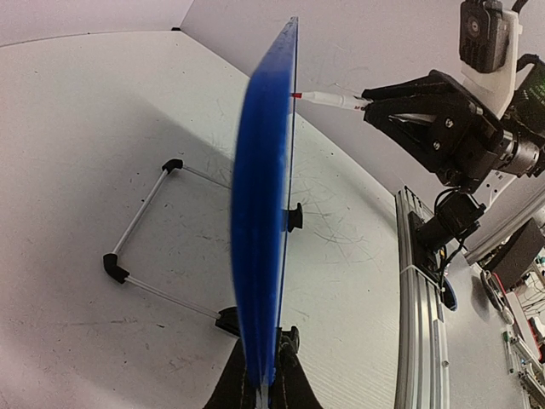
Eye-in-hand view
> How far do the fingertips need to slide left or right to match up with the marker at pixel [322, 98]?
0.038 m to the right
> How far ahead of the fingertips is the marker at pixel [322, 98], measured along the gripper's pointing direction?
0.136 m
> vertical distance from gripper axis to the marker at pixel [322, 98] (gripper frame)?
0.069 m up
